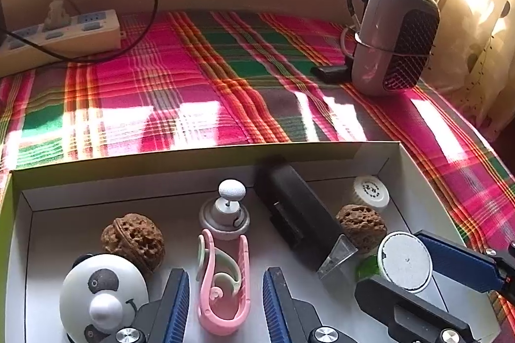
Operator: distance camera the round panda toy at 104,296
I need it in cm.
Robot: 10.7 centimeters
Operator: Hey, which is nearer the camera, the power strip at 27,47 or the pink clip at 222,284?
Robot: The pink clip
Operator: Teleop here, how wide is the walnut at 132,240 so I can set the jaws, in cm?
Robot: 2.9 centimeters
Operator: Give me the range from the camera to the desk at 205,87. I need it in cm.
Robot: 25.0 centimeters
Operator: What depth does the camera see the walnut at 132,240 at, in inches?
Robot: 4.9 inches
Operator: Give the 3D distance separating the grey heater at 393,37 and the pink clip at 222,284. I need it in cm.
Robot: 26.5 centimeters
